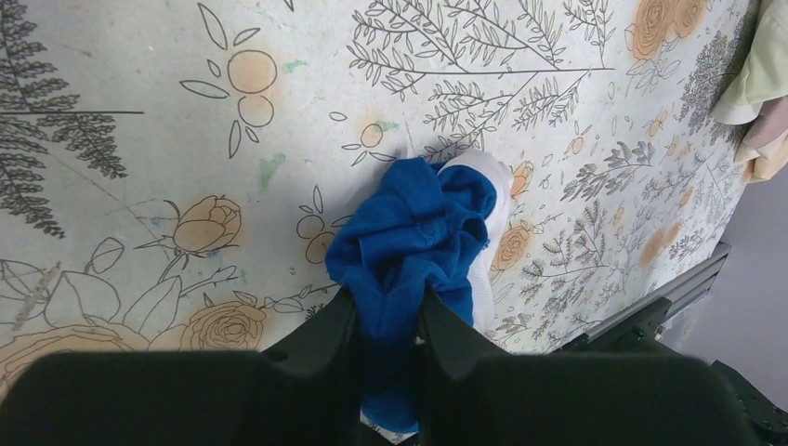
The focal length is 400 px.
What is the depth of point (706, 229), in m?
0.448
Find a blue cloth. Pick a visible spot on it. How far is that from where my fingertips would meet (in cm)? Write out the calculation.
Where the fingertips would meet: pixel (390, 277), depth ≈ 14.9 cm
Blue cloth: pixel (406, 246), depth ≈ 12.2 cm
Ahead = object depth − fingertip depth = 12.2 − 14.9 = -2.7 cm
Right of the fingertips ≈ 0.5 cm
Down from the fingertips ≈ -1.3 cm
Total distance = √(ahead² + right² + down²) = √((-2.7)² + 0.5² + (-1.3)²) = 3.0 cm
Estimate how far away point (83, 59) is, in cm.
8.3
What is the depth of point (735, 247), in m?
0.561
